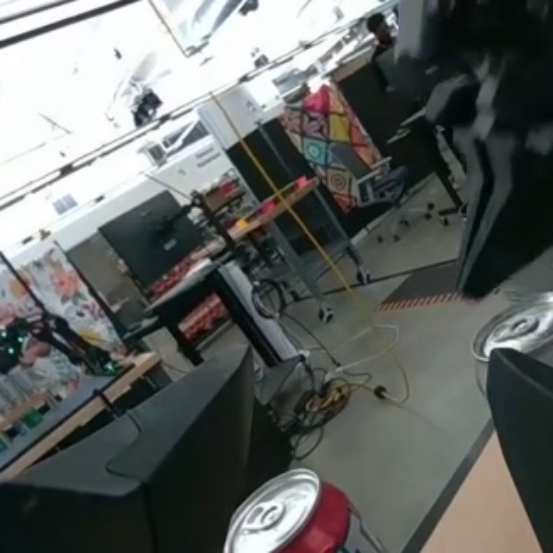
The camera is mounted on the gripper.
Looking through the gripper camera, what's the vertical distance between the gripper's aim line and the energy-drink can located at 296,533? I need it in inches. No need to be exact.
Down 5 inches.
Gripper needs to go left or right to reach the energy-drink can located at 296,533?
Left.
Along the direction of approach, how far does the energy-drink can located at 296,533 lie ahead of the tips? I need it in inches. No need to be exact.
3 inches.
